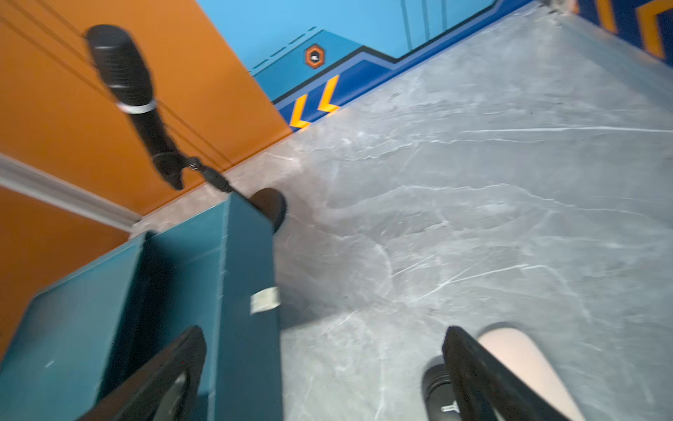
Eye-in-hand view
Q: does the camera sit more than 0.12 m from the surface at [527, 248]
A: yes
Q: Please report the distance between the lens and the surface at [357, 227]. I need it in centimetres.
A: around 39.9 cm
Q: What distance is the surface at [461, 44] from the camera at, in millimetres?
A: around 483 mm
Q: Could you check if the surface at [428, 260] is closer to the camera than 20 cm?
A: no
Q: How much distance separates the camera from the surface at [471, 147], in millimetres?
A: around 372 mm
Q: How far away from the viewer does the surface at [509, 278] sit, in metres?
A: around 0.278 m
